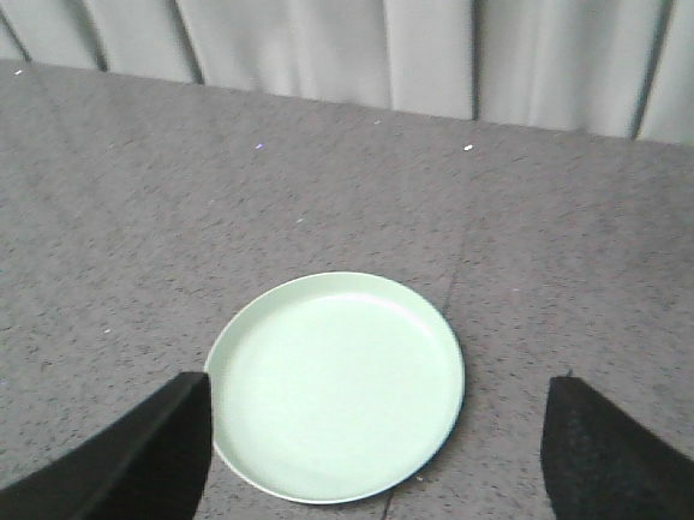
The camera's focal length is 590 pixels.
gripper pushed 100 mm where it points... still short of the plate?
yes
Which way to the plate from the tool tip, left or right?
left
